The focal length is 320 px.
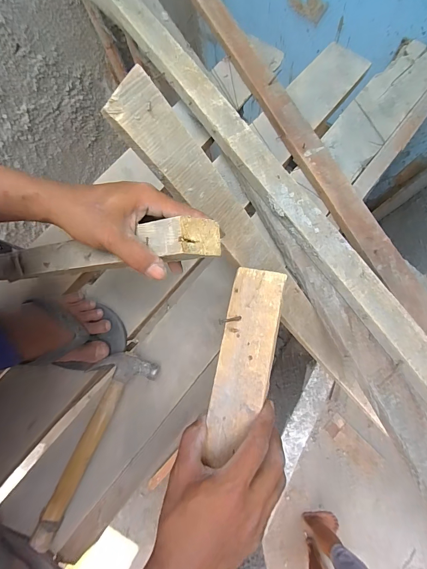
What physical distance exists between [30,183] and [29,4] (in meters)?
0.799

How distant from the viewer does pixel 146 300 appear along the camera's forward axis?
55.5cm

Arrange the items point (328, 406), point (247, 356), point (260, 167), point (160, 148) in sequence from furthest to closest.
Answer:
1. point (328, 406)
2. point (260, 167)
3. point (247, 356)
4. point (160, 148)

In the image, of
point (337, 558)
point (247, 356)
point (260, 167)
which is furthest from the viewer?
point (337, 558)

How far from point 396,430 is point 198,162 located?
1.515ft

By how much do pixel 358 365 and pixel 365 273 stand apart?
0.140 m

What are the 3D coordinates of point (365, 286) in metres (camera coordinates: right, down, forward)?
(0.234, -0.002, 0.475)

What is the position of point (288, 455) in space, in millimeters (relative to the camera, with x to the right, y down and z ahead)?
(307, 652, 1369)

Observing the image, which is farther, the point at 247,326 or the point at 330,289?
the point at 330,289

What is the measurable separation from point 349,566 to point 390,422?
5.495ft

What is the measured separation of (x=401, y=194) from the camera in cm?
127.9

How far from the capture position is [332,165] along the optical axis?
1.787ft

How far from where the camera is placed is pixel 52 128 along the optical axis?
3.312ft

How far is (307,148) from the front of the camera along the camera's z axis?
0.552 meters

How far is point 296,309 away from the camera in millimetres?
527

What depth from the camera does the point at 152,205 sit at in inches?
11.95

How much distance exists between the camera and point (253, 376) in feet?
1.178

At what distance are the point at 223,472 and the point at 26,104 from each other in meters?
1.060

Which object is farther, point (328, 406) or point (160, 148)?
point (328, 406)

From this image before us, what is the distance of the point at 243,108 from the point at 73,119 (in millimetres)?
709

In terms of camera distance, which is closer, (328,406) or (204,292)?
(204,292)

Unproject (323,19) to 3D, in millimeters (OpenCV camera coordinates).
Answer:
(380, -915, 927)

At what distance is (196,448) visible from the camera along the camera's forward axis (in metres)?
0.350
